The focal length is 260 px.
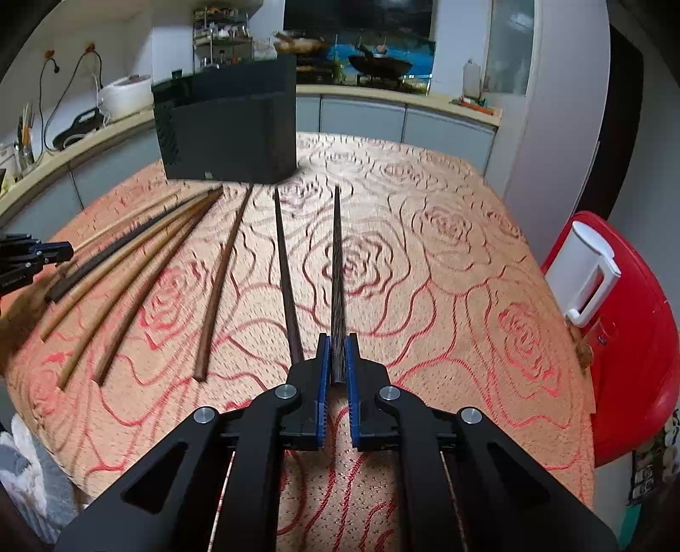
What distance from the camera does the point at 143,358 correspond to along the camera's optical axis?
12.3cm

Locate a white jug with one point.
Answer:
[585,272]

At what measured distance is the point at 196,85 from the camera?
0.825 ft

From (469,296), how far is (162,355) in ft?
0.703

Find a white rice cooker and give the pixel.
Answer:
(126, 96)

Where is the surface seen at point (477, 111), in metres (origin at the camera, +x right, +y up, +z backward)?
(0.562, 0.674, -0.783)

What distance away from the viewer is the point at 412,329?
156 mm

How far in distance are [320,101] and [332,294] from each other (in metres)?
1.080

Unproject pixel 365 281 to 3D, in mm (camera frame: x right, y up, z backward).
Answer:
(19, -2, -185)

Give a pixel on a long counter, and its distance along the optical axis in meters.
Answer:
(395,100), 0.852 meters

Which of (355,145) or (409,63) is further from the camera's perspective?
(409,63)

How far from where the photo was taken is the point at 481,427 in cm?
5.5

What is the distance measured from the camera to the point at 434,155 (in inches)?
18.02

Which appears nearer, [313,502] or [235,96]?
[313,502]

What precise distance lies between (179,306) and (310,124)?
3.643 feet

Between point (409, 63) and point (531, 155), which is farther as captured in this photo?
point (409, 63)

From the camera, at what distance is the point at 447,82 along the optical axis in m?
1.095

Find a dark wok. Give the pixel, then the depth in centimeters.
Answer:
(381, 64), 87.0 centimeters

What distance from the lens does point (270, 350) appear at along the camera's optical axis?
0.140 metres

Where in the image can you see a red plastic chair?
(629,340)

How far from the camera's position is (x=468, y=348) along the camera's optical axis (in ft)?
0.478

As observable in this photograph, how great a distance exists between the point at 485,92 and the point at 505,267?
134.9cm
